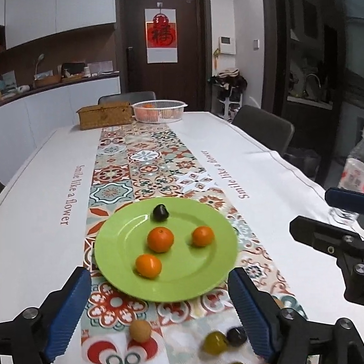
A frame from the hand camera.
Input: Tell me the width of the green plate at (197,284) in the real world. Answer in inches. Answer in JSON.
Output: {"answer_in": 8.5}
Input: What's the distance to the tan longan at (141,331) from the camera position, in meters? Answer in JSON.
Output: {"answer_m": 0.213}
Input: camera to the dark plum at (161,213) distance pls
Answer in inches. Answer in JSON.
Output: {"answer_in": 14.7}
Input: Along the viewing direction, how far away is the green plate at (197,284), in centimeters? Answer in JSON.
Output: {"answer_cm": 26.7}
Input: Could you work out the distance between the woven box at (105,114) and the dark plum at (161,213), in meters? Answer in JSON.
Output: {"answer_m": 0.755}
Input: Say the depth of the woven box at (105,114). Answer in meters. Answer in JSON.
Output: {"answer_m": 0.920}
